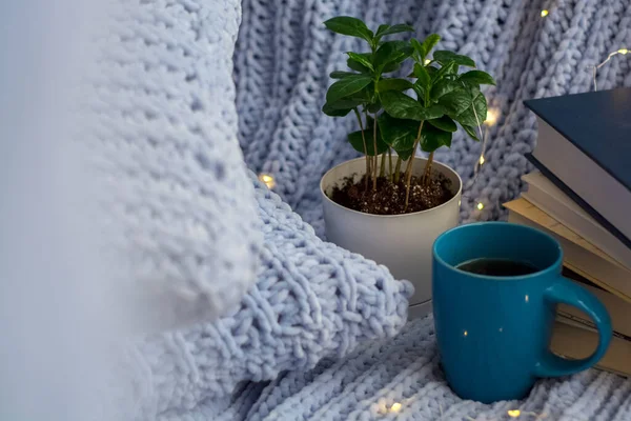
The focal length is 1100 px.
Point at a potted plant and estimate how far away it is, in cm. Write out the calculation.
Pixel: (390, 142)
Edges: (405, 26), (411, 313)
Span in the image = sqrt((411 - 405)^2 + (313 - 26)^2) = 287 px
Real span: about 21.8 cm
Distance = focal length * real span / span in the image = 1100 * 21.8 / 287 = 83.6 cm
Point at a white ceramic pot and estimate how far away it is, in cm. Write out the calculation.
Pixel: (391, 228)
Edges: (320, 182), (429, 256)
Span in the image = sqrt((429 - 320)^2 + (256 - 182)^2) = 132 px
Real span: about 10.1 cm
Distance = focal length * real span / span in the image = 1100 * 10.1 / 132 = 84.2 cm
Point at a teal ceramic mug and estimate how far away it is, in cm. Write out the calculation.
Pixel: (504, 311)
Edges: (483, 222), (523, 397)
Span in the image = sqrt((523 - 483)^2 + (397 - 222)^2) = 180 px
Real span: about 12.4 cm
Distance = focal length * real span / span in the image = 1100 * 12.4 / 180 = 75.8 cm
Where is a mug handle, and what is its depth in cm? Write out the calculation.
Pixel: (593, 312)
Edges: (567, 375), (583, 287)
Span in the image = sqrt((583 - 567)^2 + (375 - 287)^2) = 89 px
Real span: about 6.0 cm
Distance = focal length * real span / span in the image = 1100 * 6.0 / 89 = 74.2 cm
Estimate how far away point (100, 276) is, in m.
0.542
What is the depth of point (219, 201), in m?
0.574
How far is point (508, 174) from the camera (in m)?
0.925
